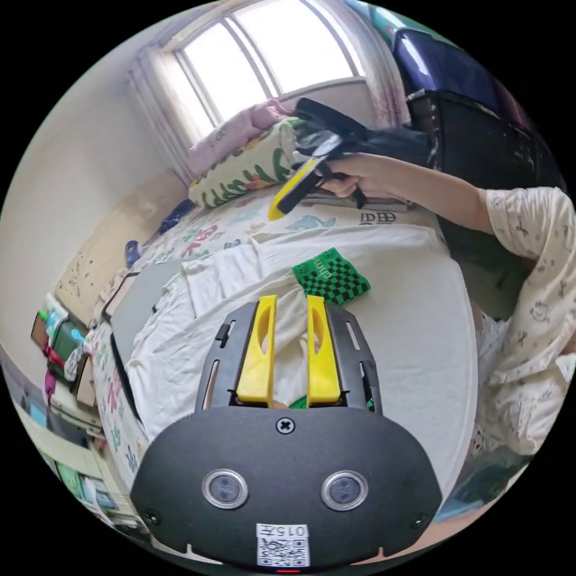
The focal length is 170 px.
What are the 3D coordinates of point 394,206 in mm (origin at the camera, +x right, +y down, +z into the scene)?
(312, -265, 410)

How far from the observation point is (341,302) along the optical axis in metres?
0.263

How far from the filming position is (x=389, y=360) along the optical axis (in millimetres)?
194

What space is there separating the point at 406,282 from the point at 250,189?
3.764ft

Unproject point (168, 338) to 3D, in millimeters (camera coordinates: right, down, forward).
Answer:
(-349, 126, 397)

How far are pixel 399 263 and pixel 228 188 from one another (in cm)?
119.0

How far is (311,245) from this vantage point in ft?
1.330

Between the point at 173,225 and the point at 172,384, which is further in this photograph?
the point at 173,225

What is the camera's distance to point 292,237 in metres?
0.452

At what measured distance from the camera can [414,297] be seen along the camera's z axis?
8.94 inches

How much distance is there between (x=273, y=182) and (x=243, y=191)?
245mm

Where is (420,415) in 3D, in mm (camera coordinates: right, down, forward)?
(157, 147, 135)

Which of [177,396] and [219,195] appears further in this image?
[219,195]

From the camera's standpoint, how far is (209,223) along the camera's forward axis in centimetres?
92.2

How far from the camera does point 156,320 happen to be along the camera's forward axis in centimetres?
48.1

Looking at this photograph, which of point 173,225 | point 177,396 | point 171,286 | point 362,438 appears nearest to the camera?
point 362,438

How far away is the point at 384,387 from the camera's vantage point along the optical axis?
17.5cm

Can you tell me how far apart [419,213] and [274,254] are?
45.2cm

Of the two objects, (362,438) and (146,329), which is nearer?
(362,438)

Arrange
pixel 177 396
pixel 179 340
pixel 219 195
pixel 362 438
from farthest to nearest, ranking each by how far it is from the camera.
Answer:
pixel 219 195, pixel 179 340, pixel 177 396, pixel 362 438

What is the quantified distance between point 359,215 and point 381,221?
72mm

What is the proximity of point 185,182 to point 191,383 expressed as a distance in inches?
109.94

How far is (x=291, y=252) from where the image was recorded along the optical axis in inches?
16.11
